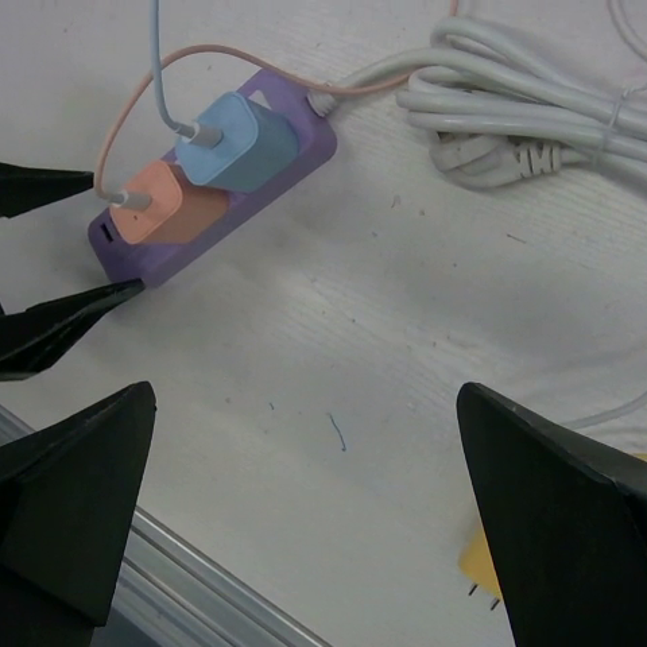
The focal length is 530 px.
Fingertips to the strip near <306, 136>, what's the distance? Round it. 16 cm
